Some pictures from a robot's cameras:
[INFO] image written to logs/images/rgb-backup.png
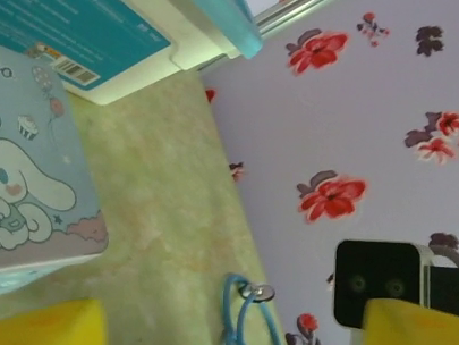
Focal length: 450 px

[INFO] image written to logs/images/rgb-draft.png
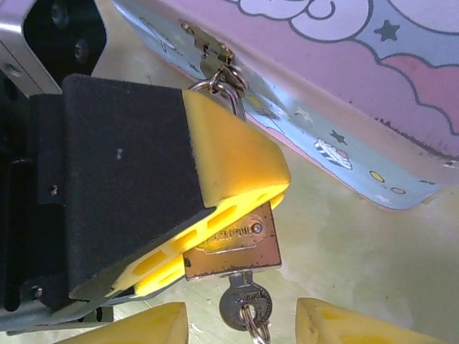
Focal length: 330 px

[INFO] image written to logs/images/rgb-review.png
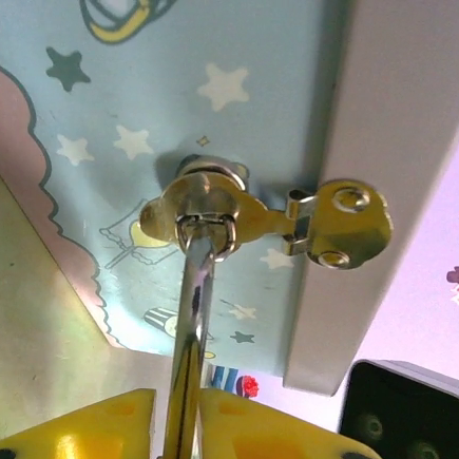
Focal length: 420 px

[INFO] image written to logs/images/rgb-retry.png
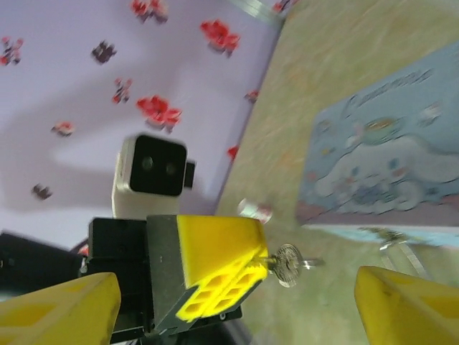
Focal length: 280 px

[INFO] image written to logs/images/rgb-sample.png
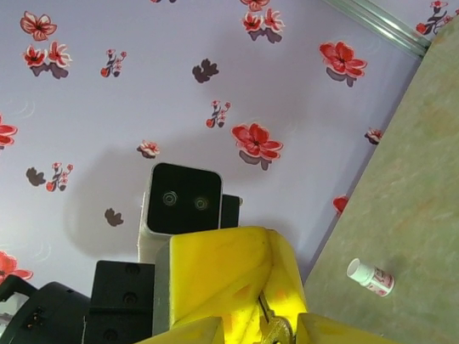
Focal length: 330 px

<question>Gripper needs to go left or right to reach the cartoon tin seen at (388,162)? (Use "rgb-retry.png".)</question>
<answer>Right.</answer>
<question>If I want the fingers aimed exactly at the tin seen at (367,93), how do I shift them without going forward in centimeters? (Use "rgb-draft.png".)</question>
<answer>3.1 centimetres right, 5.9 centimetres up.</answer>
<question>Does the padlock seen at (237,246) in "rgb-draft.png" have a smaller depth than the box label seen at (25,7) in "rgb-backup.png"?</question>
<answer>Yep.</answer>
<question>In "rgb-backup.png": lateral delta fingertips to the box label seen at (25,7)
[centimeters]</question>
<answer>15.1 centimetres left.</answer>
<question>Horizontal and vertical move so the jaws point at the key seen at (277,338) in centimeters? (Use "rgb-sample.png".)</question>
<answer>0.5 centimetres right, 0.1 centimetres down.</answer>
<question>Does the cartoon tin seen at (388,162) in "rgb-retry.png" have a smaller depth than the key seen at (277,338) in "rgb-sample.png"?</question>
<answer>Nope.</answer>
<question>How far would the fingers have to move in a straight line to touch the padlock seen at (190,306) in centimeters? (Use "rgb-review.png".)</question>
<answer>3.4 centimetres.</answer>
